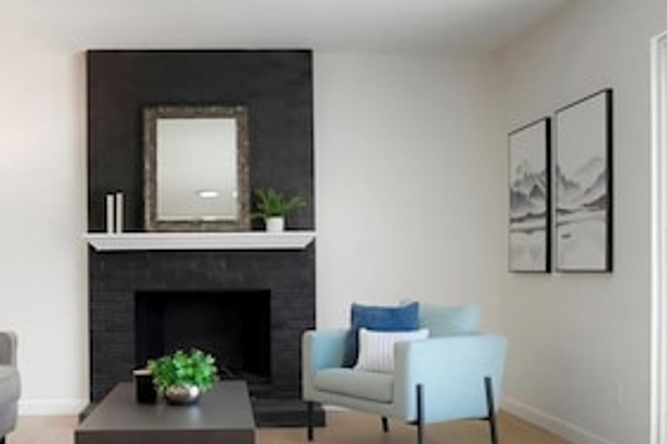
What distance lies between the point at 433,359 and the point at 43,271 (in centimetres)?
286

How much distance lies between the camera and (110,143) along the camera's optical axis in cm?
503

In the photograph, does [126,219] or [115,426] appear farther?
[126,219]

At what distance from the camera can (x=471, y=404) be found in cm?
402

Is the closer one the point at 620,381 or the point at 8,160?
the point at 620,381

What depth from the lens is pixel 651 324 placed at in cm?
374

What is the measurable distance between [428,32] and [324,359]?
231 centimetres

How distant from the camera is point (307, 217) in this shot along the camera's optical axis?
17.3ft

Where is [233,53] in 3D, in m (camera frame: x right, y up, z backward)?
(-0.75, 1.21, -5.23)

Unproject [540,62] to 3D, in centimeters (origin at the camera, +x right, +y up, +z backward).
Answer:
(131, 103, -508)

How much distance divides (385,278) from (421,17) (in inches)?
73.3

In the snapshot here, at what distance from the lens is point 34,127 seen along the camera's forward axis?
5024 millimetres

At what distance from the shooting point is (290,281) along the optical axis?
5205mm

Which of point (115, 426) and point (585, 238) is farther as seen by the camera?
point (585, 238)

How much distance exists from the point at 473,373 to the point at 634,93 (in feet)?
5.41

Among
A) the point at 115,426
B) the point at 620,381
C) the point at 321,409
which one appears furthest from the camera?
the point at 321,409

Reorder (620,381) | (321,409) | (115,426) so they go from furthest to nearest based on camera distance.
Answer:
(321,409), (620,381), (115,426)

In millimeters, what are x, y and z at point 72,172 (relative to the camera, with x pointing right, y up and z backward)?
(-1910, 364, -5043)

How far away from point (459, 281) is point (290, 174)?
1510 mm

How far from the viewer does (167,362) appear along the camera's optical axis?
3002 millimetres

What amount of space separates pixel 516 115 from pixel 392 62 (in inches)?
38.2

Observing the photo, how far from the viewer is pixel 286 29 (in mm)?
4841

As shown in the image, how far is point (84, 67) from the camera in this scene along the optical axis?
5.09 metres
